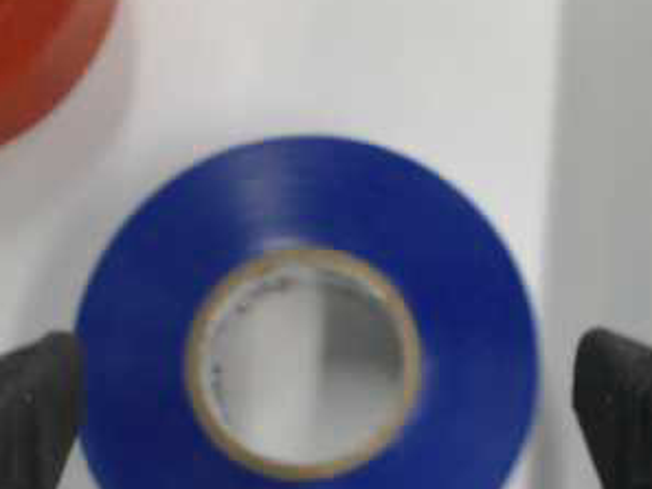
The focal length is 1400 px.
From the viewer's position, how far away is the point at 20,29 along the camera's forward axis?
0.232 m

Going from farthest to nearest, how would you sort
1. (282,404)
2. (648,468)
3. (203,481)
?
(282,404)
(203,481)
(648,468)

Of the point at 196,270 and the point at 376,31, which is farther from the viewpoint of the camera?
the point at 376,31

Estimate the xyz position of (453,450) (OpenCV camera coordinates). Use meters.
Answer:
(0.019, 0.031, 0.213)

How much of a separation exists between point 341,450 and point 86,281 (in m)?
0.051

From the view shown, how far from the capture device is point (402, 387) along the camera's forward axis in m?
0.216

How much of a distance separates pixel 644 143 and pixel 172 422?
3.60 inches

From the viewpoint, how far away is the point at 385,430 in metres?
0.215

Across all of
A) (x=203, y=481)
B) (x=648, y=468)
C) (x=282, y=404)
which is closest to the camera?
(x=648, y=468)

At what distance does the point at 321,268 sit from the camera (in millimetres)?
223

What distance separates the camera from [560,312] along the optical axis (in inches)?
9.27

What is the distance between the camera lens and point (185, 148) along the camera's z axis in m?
0.247

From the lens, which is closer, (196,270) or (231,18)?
(196,270)

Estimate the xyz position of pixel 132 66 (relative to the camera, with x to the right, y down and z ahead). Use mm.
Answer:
(-35, -32, 251)

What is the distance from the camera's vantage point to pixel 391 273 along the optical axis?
22.0 cm

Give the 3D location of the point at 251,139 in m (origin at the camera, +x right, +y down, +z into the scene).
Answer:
(-0.013, -0.019, 0.247)

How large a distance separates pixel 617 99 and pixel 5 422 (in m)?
0.141

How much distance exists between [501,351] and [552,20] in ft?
0.214

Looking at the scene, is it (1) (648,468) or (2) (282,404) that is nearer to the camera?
(1) (648,468)

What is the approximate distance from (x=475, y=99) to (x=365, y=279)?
45 mm

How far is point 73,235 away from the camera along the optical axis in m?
0.245

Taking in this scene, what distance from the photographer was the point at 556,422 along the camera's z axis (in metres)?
0.231
